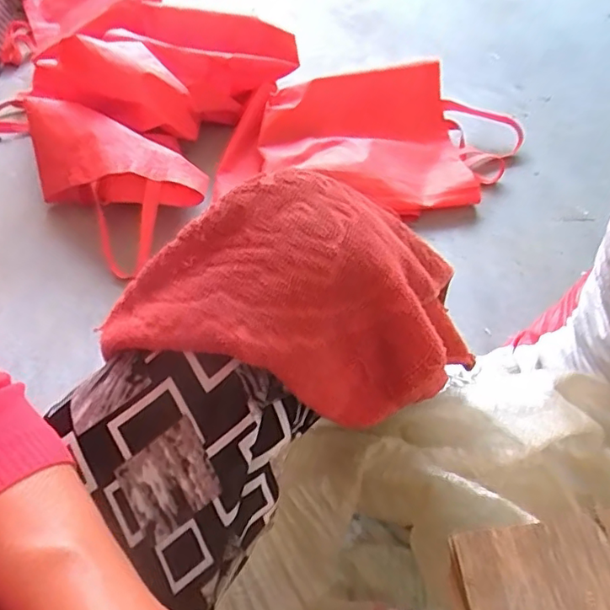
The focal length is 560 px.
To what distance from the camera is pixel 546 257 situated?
3.116ft

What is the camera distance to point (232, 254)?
33.6cm

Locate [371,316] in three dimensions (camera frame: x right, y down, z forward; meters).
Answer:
(0.040, 0.007, 0.335)

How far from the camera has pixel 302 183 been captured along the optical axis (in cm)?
35.6

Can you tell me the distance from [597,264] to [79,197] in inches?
32.64

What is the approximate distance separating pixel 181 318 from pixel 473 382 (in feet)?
1.532

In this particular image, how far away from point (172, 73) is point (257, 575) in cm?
91.8

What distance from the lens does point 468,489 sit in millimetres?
436

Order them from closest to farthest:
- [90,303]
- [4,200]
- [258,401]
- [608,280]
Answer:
1. [258,401]
2. [608,280]
3. [90,303]
4. [4,200]

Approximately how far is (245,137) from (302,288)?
2.827ft

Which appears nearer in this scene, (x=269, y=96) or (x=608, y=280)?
(x=608, y=280)

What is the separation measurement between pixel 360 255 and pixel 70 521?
20.2 centimetres

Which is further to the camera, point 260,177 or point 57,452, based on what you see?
point 260,177

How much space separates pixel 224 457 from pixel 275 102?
34.97 inches

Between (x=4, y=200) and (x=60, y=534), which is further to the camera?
(x=4, y=200)

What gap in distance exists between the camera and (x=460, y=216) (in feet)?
3.348

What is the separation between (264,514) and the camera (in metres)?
0.357

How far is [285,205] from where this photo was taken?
0.340 metres

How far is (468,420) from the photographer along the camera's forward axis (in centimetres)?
50.0

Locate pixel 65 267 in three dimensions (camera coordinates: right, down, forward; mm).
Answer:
(-406, -63, 944)

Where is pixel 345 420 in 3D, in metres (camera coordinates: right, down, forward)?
(0.027, 0.078, 0.380)

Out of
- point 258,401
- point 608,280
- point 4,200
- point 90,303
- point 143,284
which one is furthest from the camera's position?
point 4,200

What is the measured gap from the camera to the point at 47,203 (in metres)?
1.025
